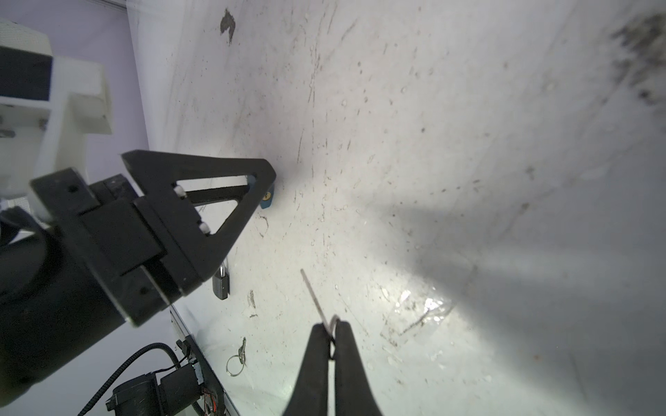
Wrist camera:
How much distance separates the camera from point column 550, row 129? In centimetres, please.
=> 7.1 cm.
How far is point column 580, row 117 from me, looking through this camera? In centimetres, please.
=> 6.6 cm.
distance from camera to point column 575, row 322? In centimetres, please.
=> 7.2 cm.
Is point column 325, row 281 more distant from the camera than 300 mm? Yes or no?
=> No.
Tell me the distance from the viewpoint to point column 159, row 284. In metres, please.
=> 0.097 m.
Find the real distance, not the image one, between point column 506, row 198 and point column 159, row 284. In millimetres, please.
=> 137 mm.
